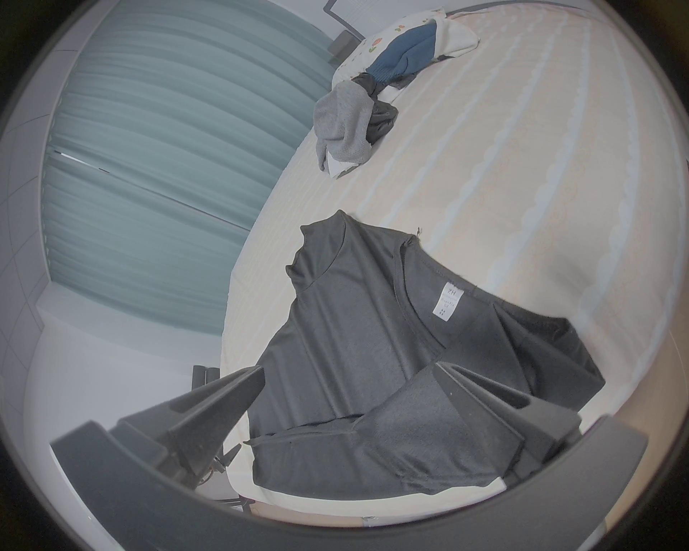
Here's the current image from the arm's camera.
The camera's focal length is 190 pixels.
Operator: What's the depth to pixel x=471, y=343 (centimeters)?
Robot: The camera is separated from pixel x=471, y=343 by 12.8 cm.
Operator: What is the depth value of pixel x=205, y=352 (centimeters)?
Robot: From the viewpoint of this photo, pixel x=205, y=352 is 193.9 cm away.
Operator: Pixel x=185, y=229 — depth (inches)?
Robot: Along the camera's viewing axis, pixel x=185, y=229 is 51.1 in out.
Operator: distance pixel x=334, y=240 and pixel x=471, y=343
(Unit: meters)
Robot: The estimated distance from pixel x=471, y=343 to pixel x=334, y=240 is 0.250 m.
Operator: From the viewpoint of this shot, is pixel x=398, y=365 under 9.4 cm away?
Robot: no
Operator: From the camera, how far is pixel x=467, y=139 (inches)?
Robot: Pixel x=467, y=139 is at a depth of 7.0 in.
